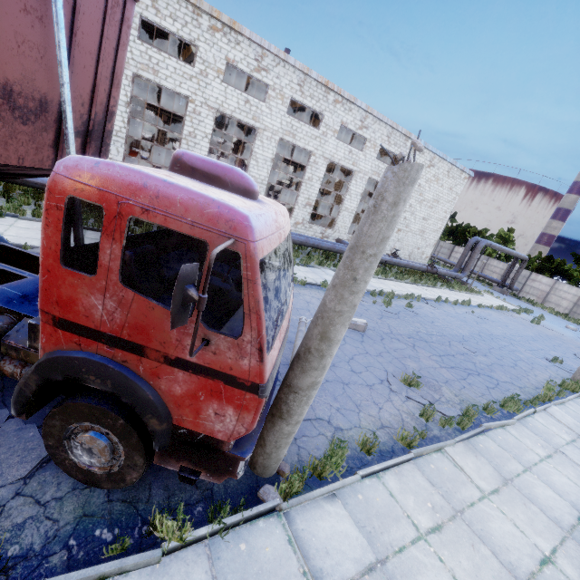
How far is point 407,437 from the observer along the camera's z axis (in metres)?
5.80

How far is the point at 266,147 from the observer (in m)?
20.0

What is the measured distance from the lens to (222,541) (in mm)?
3455

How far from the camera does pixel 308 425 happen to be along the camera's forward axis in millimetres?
5617

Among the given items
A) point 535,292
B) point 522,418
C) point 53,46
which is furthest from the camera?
point 535,292

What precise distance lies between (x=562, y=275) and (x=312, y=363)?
50.7 meters

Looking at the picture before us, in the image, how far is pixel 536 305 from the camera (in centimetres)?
3562

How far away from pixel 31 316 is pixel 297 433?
14.6 ft

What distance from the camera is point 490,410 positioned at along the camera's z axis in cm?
803

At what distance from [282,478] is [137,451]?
2260mm

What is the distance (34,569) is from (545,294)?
50775 millimetres

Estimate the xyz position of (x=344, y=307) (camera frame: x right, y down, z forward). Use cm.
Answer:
(68, 22, 360)

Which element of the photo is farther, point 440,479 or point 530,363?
point 530,363

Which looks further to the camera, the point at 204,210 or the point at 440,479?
the point at 440,479

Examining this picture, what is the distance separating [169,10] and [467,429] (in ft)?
72.1

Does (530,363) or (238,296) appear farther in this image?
(530,363)

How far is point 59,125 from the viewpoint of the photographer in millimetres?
4078

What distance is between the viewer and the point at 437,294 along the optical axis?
22516mm

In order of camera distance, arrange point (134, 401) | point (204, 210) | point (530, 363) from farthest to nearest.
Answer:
point (530, 363) → point (134, 401) → point (204, 210)

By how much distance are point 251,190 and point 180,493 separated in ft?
13.0

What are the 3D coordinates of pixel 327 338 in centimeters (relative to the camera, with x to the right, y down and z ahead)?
(48, 62, 372)

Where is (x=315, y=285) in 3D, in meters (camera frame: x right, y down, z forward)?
(1.29, -0.20, 14.51)

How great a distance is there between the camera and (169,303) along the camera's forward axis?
3227mm
